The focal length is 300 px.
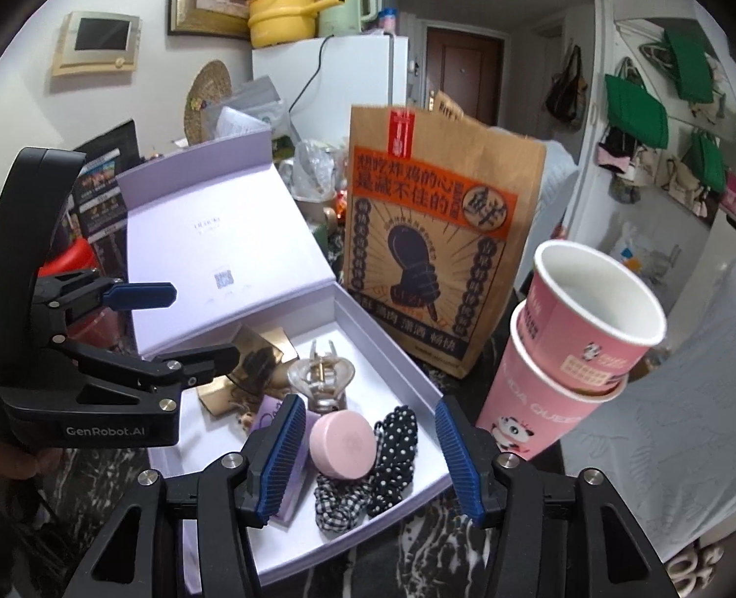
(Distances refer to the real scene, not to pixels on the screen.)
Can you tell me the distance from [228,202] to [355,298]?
0.204 meters

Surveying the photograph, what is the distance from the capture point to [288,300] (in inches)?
11.76

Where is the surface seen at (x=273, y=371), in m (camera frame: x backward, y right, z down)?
(-0.236, -0.078, 0.059)

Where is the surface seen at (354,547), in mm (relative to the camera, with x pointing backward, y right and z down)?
(-165, -11, 180)

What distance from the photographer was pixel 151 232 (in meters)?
0.296

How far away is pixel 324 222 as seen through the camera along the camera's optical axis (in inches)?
15.78

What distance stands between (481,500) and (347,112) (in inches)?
39.76

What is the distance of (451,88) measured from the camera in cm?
284.2

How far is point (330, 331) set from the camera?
33.6 cm

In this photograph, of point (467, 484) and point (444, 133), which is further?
point (444, 133)

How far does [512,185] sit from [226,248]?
0.932ft

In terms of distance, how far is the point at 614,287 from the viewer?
14.4 cm

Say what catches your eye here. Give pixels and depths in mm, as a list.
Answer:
- brown paper bag [441, 231]: 228 mm
- open lilac box [406, 359]: 240 mm
- pink round compact [342, 445]: 185 mm

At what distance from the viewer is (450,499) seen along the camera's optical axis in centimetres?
19.4

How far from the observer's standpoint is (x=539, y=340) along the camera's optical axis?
0.135m

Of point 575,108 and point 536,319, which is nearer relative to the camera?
point 536,319

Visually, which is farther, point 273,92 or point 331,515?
point 273,92

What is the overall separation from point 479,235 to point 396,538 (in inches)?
9.26
